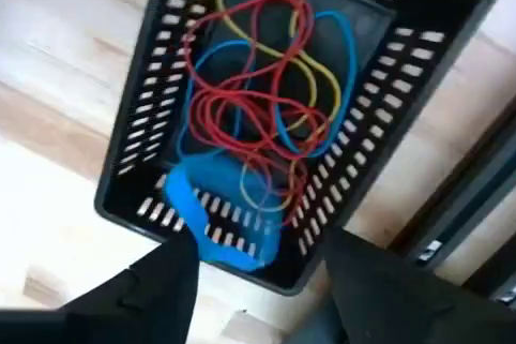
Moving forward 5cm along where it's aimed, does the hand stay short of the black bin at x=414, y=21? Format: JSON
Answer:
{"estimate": true}
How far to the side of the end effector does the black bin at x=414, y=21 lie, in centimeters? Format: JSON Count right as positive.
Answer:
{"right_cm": 6.9}
